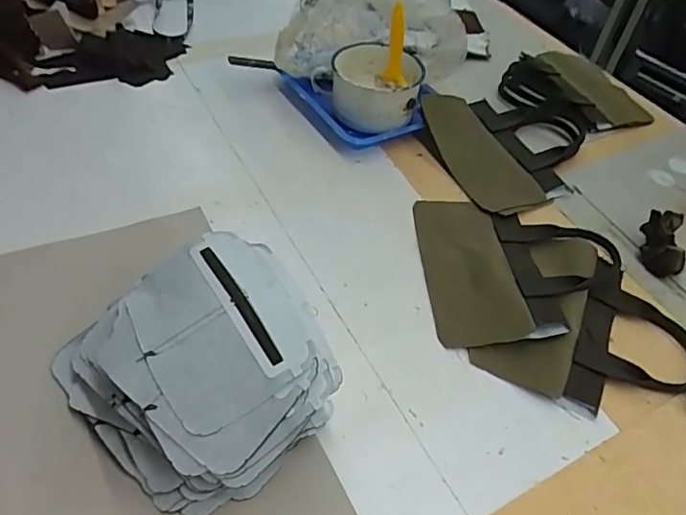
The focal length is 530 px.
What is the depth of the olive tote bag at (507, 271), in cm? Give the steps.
Edges: (421, 266), (621, 266)
Actual span ~ 26.8 cm
Span in pixels = 621 - 421 = 200 px
Depth = focal length * actual span / span in pixels = 530 * 26.8 / 200 = 71.0 cm
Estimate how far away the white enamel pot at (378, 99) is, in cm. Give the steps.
Edges: (332, 80), (424, 80)
Actual span ~ 15.3 cm
Span in pixels = 424 - 332 = 92 px
Depth = focal length * actual span / span in pixels = 530 * 15.3 / 92 = 88.1 cm
